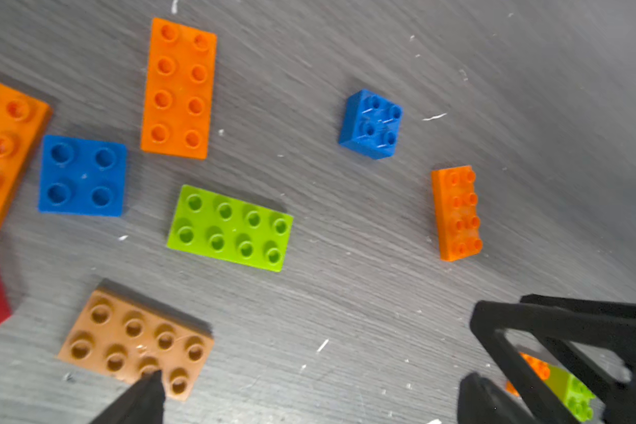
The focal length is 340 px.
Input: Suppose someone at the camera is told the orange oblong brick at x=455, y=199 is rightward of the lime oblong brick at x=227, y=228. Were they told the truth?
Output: yes
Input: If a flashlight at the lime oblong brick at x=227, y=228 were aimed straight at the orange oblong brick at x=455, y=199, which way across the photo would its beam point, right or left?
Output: right
